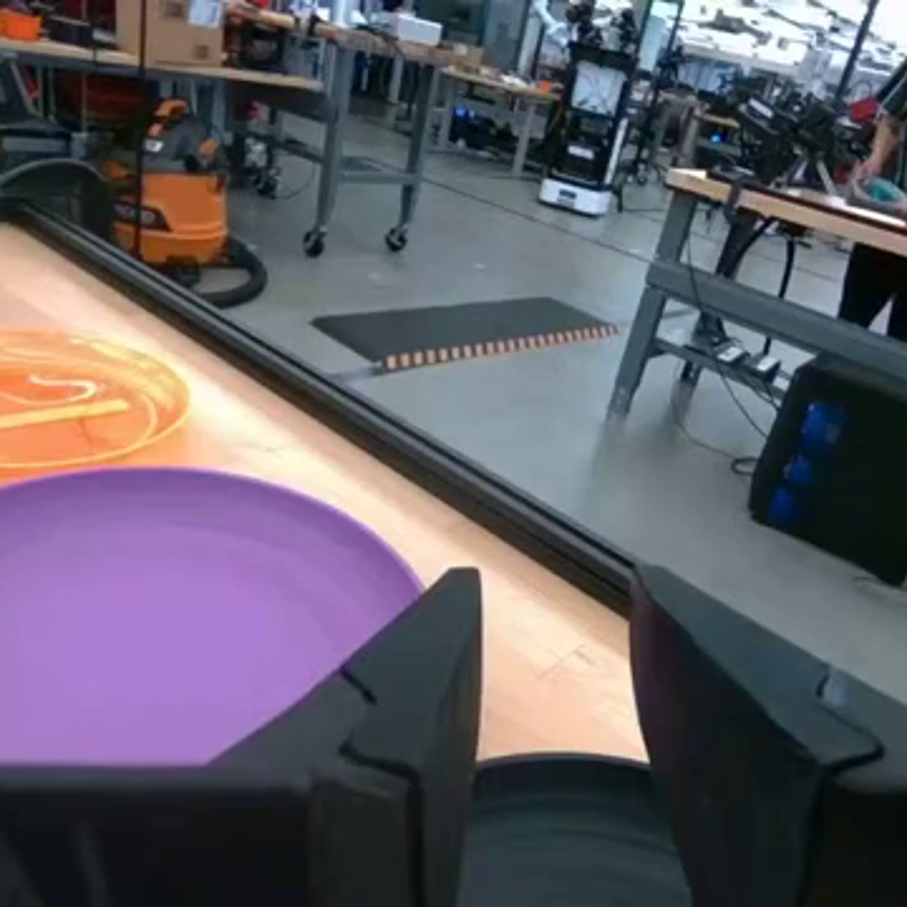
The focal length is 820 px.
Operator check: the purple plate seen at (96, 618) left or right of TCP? left
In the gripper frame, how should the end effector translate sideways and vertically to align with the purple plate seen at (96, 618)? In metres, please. left 0.147 / down 0.101
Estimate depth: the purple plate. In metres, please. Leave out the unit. 0.293
